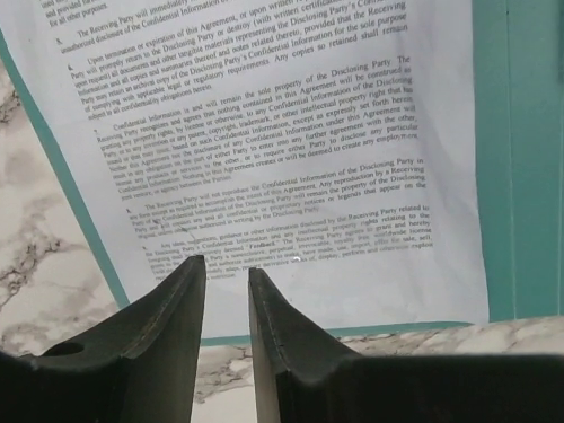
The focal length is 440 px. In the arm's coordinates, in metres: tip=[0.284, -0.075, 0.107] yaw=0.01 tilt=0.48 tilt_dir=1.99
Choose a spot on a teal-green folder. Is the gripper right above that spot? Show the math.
Teal-green folder: at (535, 143)
Where the gripper would land: (260, 181)
Gap right in the picture ≈ 0.124 m
Gap up in the picture ≈ 0.027 m
Picture right, in the arm's axes = (cos(yaw), sin(yaw)) = (cos(0.01), sin(0.01)) = (1.000, 0.010)
Picture up, in the arm's axes = (-sin(yaw), cos(yaw)) = (-0.010, 1.000)
Move = gap right * picture right + gap up * picture up = 0.124 * (1.000, 0.010) + 0.027 * (-0.010, 1.000) = (0.124, 0.028) m
New position = tip + move = (0.284, -0.075) + (0.124, 0.028) = (0.408, -0.047) m
Length of the move = sqrt(0.124^2 + 0.028^2) = 0.127 m
Lined up (within 0.02 m)? 0.127 >= 0.02, so no
